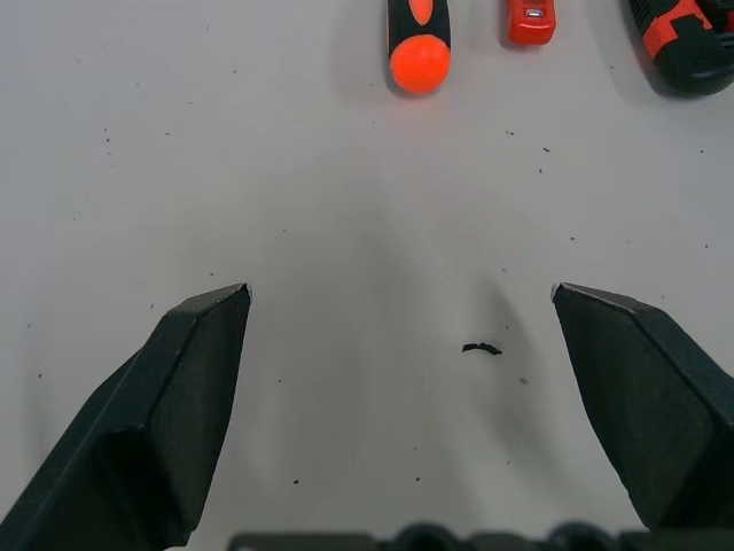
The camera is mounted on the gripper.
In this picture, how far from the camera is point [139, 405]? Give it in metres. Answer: 0.061 m
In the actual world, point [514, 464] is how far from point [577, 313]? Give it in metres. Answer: 0.054 m
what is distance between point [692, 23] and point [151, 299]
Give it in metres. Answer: 0.211 m
